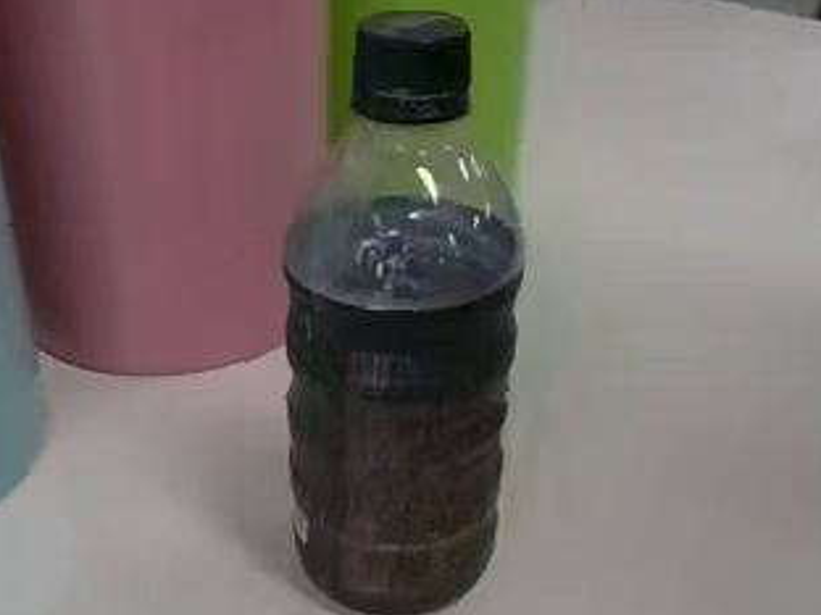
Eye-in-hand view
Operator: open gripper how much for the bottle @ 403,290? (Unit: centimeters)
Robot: ~6.2 centimeters.
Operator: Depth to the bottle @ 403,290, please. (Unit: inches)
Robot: ~10.6 inches.
